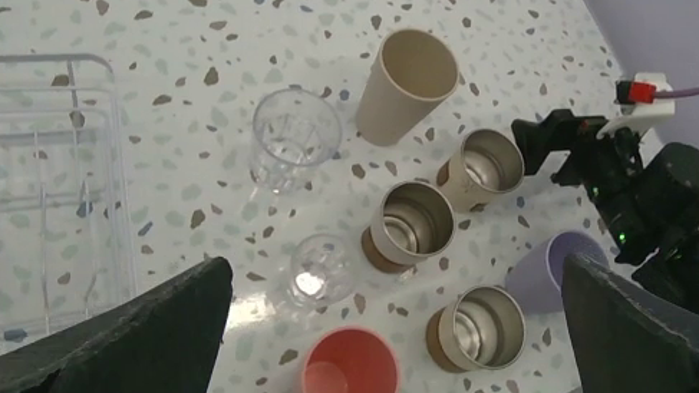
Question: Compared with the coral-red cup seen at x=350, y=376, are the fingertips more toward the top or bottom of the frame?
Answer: Top.

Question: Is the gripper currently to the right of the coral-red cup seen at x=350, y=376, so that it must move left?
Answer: Yes.

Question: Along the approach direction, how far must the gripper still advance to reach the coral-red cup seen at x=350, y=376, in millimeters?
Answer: 120 millimeters.

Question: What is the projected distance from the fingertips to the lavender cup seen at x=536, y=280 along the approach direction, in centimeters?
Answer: 21.5 centimeters.

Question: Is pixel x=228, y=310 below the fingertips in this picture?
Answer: Yes.

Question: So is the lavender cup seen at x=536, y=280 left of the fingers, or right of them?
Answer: Right.

